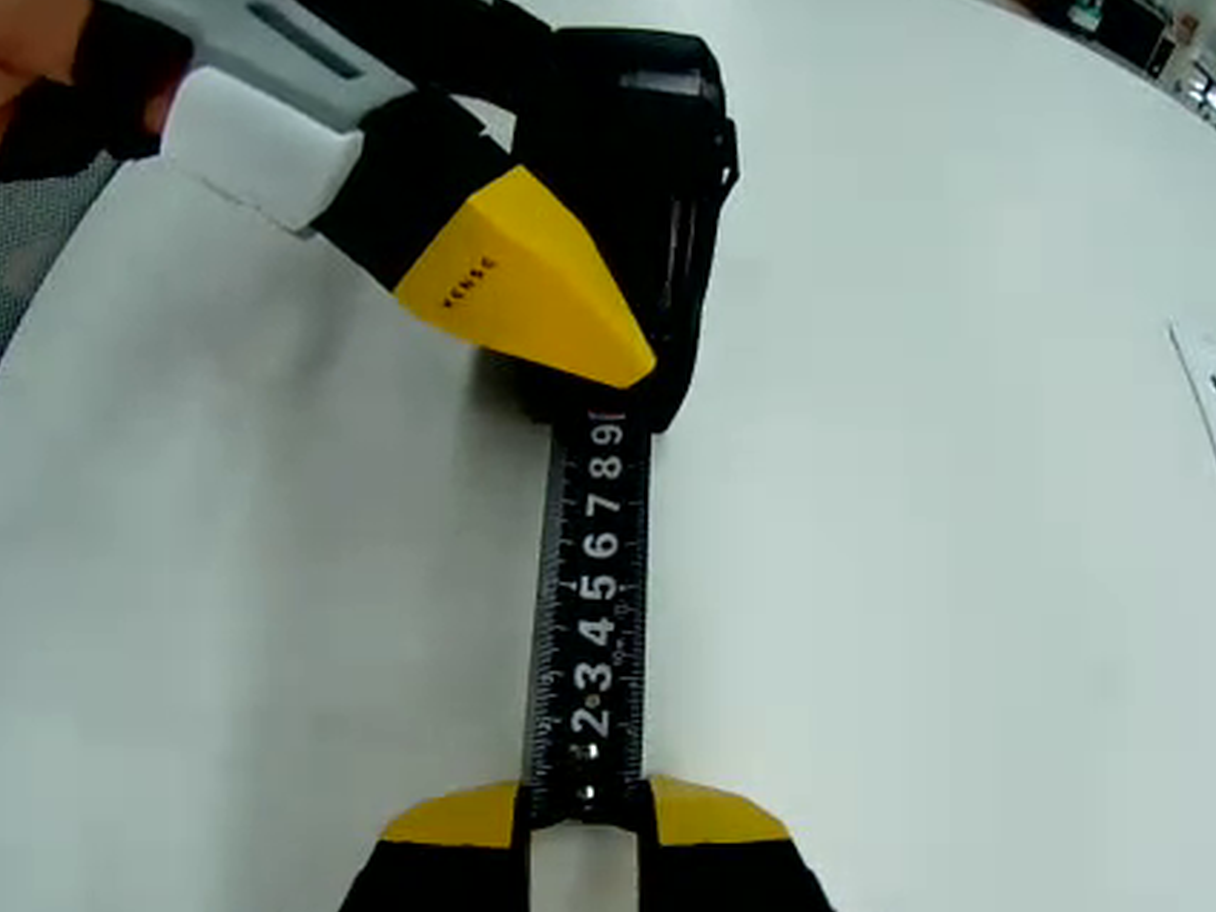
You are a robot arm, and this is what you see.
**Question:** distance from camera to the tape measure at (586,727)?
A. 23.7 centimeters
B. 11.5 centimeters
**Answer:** B.

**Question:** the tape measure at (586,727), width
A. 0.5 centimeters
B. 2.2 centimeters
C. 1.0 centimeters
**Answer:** B.

